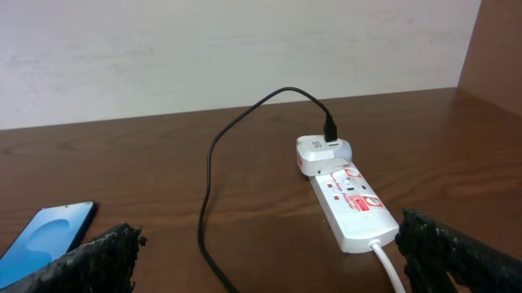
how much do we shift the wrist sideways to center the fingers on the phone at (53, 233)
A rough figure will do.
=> About 0.24 metres left, I think.
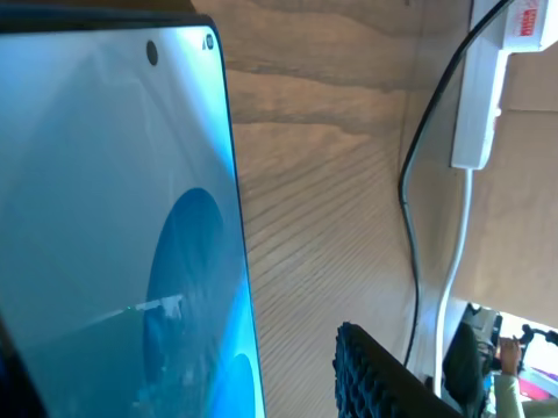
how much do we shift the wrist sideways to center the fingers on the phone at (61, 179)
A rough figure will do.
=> About 0.03 metres left, I think.
